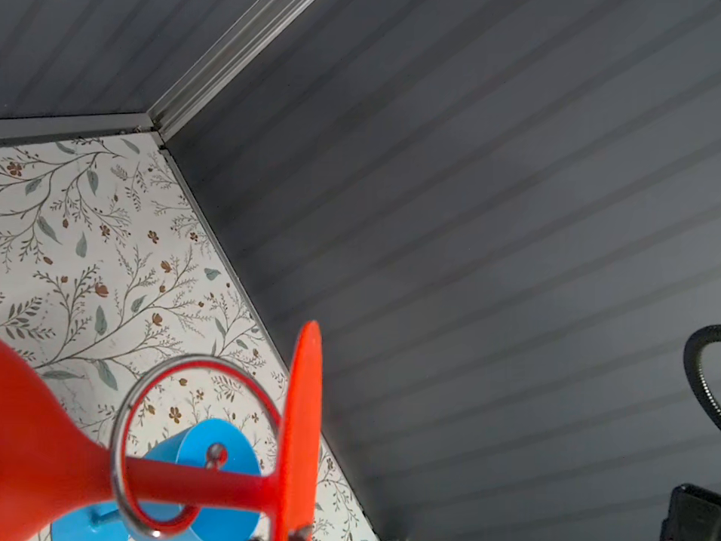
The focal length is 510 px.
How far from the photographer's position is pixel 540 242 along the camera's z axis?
0.656m

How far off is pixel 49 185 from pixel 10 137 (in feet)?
0.211

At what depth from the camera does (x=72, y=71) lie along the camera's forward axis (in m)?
0.517

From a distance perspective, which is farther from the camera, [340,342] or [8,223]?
[340,342]

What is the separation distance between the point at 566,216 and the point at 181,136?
1.798ft

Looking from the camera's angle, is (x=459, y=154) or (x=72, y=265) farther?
(x=459, y=154)

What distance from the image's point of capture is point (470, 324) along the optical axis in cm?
70.7

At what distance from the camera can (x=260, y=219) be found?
29.98 inches

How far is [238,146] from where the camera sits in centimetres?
74.3

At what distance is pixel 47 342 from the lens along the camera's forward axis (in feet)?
1.411

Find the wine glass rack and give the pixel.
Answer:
(141, 396)

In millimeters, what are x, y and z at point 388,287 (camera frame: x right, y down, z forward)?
(33, 22, 726)

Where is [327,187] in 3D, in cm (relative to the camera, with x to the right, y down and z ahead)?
(-5.1, -10.9, 71.7)

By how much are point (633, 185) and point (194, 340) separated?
0.521m

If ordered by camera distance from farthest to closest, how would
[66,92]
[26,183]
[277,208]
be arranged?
[277,208] → [66,92] → [26,183]

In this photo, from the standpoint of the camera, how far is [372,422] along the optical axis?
791 mm

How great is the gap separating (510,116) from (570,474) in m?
0.437

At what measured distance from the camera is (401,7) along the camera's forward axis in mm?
634
